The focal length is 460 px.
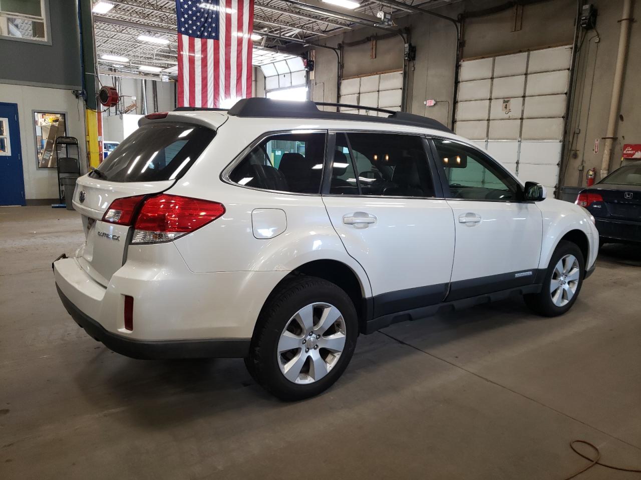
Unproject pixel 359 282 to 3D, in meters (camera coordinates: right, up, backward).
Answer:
(0.25, -0.27, -2.89)

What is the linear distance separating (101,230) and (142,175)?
1.19ft

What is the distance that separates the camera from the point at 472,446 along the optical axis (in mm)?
2363

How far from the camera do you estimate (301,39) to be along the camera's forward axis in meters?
19.7

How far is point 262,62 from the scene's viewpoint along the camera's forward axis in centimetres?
2234

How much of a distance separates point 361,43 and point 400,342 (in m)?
16.4

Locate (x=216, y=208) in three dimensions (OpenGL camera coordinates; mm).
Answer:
(-522, 159, -2312)

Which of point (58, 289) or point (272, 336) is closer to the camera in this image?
point (272, 336)

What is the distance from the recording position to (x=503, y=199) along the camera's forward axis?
3.78 m

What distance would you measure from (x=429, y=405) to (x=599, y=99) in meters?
11.8

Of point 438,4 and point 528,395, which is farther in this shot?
point 438,4

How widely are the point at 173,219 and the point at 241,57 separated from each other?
25.3 ft

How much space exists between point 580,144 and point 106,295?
12.8 metres

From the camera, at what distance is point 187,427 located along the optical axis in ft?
8.05

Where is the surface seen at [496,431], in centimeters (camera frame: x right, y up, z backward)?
(95, -104, -250)

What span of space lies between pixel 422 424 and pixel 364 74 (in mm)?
16989

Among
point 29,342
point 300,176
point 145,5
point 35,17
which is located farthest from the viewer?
point 145,5

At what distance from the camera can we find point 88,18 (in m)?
11.7

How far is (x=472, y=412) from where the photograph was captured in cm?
269

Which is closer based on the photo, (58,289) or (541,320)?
(58,289)

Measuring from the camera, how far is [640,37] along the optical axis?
10633mm

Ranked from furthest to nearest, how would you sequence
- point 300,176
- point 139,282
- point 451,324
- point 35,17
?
point 35,17 → point 451,324 → point 300,176 → point 139,282

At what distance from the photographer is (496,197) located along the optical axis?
3756 millimetres
